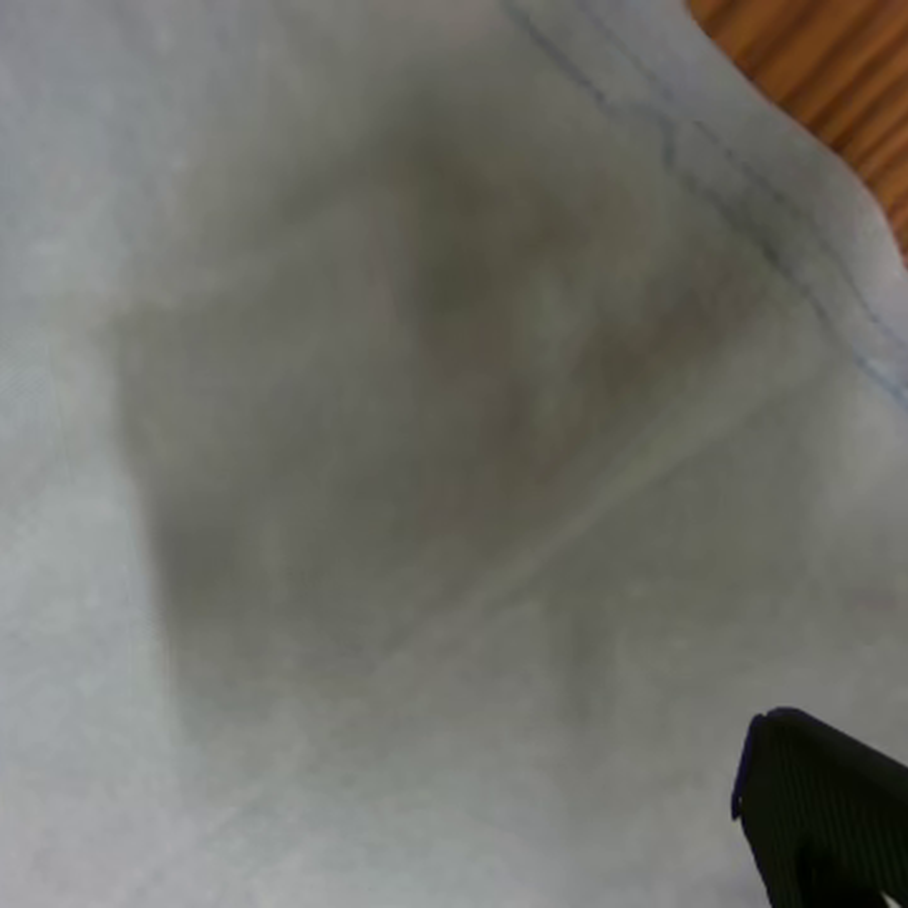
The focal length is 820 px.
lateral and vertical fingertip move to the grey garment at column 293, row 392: left 1.2 centimeters; up 2.1 centimeters
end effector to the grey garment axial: 6.4 centimeters
